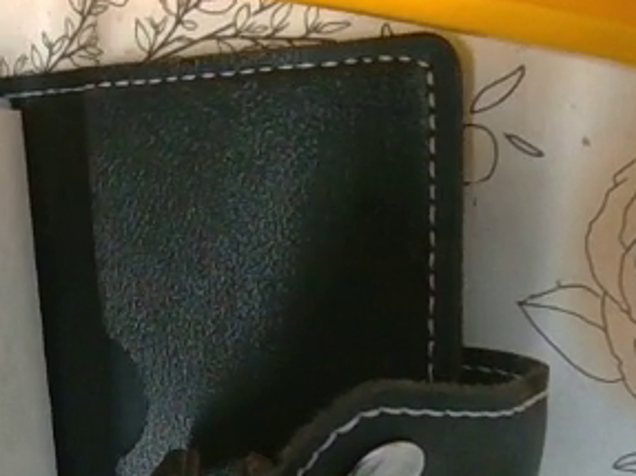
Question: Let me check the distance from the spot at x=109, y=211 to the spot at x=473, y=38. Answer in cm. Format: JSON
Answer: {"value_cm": 6.1}

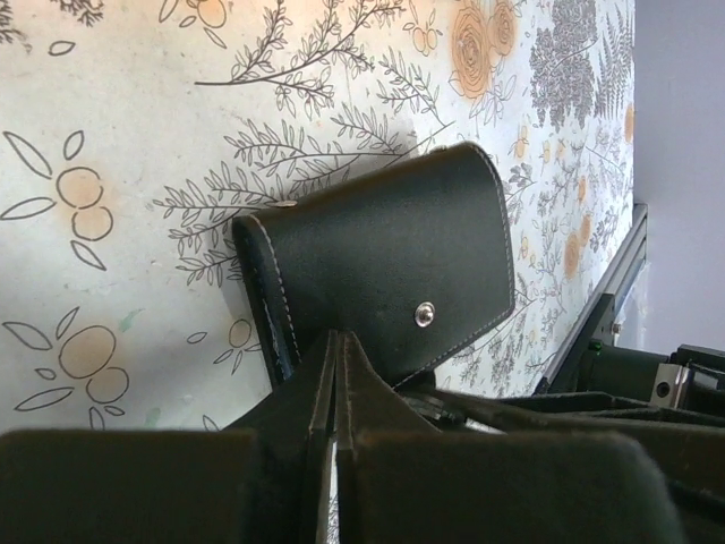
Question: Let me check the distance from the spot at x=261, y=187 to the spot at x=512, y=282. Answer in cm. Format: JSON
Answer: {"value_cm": 10.9}

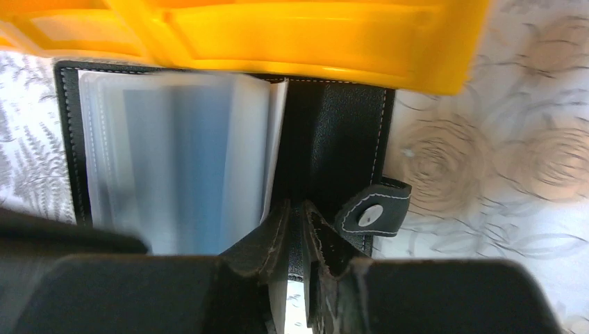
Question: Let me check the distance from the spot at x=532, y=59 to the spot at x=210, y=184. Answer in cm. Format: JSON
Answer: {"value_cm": 14.7}

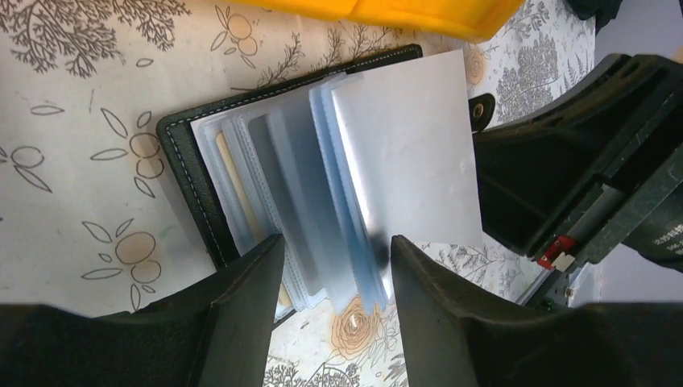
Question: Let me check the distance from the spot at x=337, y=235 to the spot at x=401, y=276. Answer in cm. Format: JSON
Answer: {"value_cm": 3.4}

